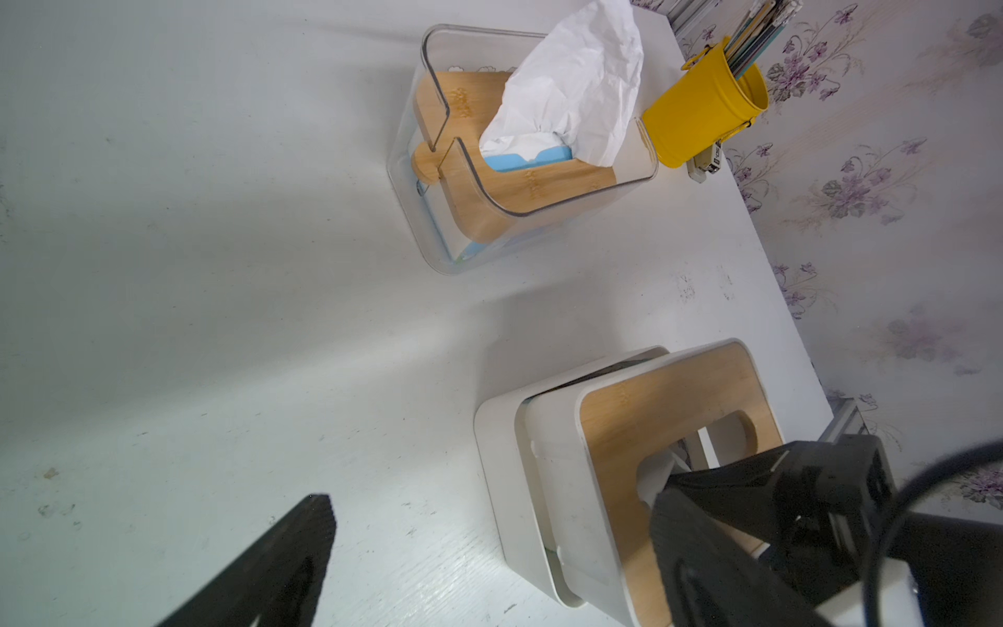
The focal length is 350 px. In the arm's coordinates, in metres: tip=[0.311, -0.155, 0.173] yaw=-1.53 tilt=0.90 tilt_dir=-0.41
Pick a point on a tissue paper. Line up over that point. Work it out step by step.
Tissue paper: pixel (569, 96)
Going straight down, the gripper lands at: (376, 464)
Error right in the image ≈ 0.099 m
Error up in the image ≈ 0.245 m
Image right, in the arm's axes = (cos(yaw), sin(yaw)) = (cos(-1.53), sin(-1.53)) = (0.041, -0.999)
Image up, in the arm's axes = (-sin(yaw), cos(yaw)) = (0.999, 0.041)
Move = error right · image right + error up · image up = 0.099 · (0.041, -0.999) + 0.245 · (0.999, 0.041) = (0.249, -0.089) m
New position = tip + move = (0.311, -0.155) + (0.249, -0.089) = (0.560, -0.244) m
Distance to move = √(0.249² + (-0.089)²) = 0.264 m
Lined up to begin with (within 0.02 m)? 0.264 ≥ 0.02, so no
